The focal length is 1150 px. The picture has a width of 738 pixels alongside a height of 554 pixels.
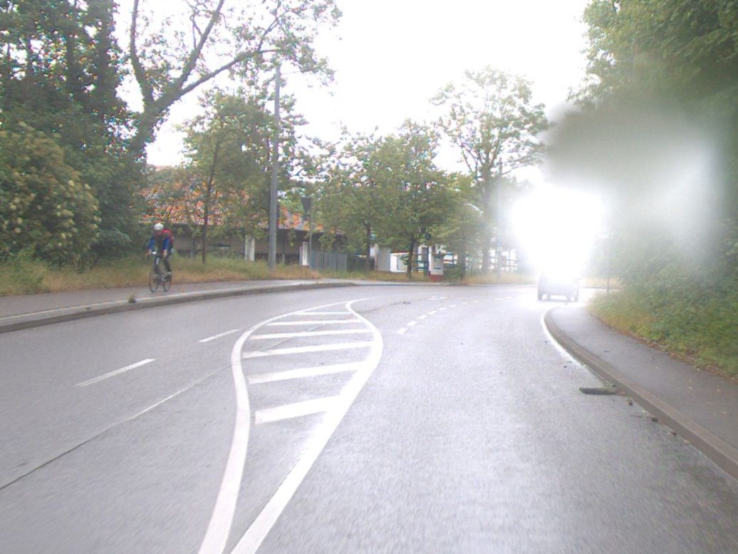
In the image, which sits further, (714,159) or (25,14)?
(25,14)

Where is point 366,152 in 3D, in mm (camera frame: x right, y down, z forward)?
(-105, -6647, 64689)

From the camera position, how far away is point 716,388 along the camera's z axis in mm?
12573

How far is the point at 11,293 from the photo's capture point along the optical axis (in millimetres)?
26820

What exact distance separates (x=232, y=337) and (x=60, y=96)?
24645 millimetres

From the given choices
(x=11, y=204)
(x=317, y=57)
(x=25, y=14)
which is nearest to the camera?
(x=11, y=204)

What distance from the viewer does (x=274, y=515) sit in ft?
22.6

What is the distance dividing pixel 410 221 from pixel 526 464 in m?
56.4

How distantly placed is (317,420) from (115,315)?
13.3 metres

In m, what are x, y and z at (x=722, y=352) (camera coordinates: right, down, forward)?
(4.86, 1.00, 15.45)

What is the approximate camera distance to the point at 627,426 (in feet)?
34.5

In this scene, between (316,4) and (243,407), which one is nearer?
(243,407)

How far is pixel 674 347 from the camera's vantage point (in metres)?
17.5

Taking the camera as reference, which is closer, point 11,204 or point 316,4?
point 11,204

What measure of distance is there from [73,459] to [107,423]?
1705 mm

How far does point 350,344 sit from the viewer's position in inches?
763

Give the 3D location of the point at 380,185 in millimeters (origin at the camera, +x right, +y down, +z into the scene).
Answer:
(638, -4891, 64430)

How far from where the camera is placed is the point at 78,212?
31514 millimetres

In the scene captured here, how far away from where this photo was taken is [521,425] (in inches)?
422

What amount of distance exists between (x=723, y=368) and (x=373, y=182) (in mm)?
50056

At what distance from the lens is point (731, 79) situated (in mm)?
16725

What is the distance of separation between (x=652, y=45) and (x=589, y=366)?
16.9ft

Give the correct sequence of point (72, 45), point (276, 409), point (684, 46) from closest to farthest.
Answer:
point (276, 409) < point (684, 46) < point (72, 45)
